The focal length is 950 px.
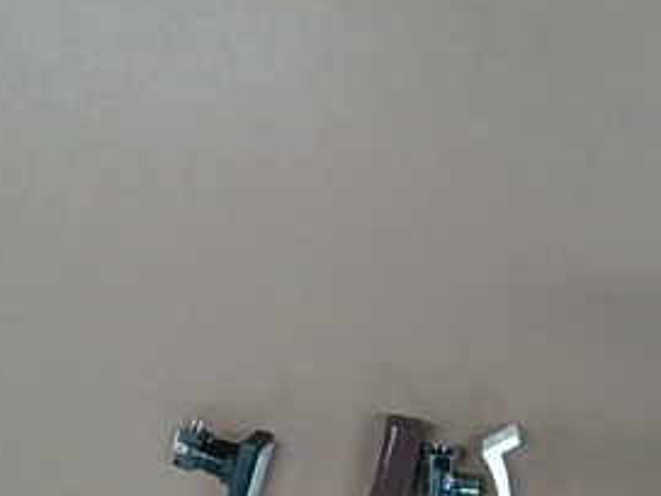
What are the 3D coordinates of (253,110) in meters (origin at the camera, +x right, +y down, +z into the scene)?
(-0.049, -0.088, 0.625)

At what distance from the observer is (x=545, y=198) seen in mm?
614

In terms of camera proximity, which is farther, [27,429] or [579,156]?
[27,429]

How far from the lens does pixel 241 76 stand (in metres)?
0.62

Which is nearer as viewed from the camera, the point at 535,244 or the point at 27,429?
the point at 535,244

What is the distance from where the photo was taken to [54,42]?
24.90 inches

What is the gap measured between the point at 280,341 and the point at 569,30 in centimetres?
27.5

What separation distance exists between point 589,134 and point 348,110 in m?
0.15

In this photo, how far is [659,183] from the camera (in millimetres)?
605

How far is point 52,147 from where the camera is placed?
2.102 ft

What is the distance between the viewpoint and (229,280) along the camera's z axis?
2.099 feet

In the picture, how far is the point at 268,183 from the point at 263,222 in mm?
26

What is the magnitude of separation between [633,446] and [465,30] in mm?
297

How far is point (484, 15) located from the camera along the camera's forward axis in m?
0.60

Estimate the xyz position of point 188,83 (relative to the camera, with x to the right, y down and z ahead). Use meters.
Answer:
(-0.092, -0.106, 0.627)

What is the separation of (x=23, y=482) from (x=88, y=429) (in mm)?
65

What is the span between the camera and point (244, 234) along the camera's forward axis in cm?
63.5

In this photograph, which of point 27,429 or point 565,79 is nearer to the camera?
point 565,79

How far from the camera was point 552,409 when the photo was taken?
62.8cm

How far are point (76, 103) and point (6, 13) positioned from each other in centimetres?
7.2

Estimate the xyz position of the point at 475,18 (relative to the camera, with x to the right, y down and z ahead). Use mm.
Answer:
(91, -144, 605)
